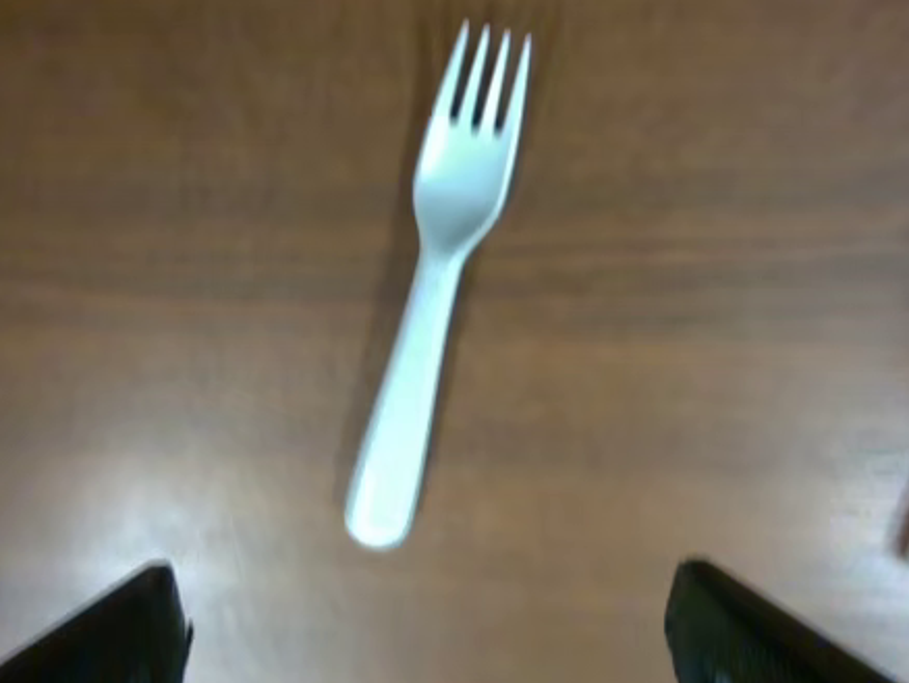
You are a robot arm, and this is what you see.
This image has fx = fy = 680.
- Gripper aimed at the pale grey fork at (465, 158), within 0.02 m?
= Nope.
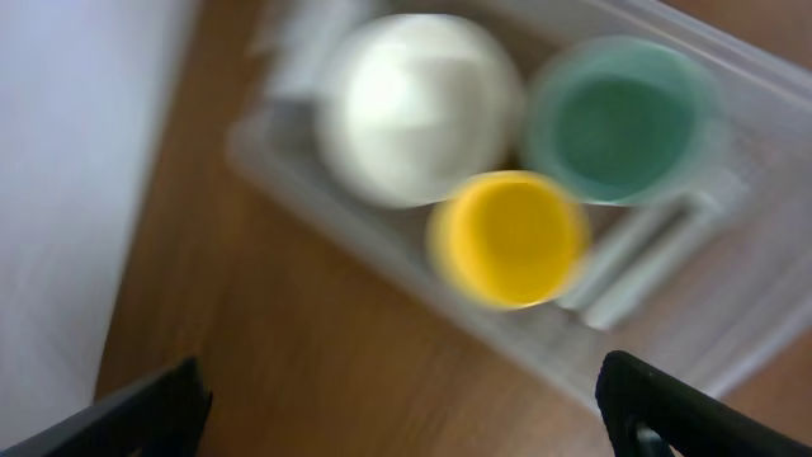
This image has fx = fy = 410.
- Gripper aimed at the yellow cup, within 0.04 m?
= Nope.
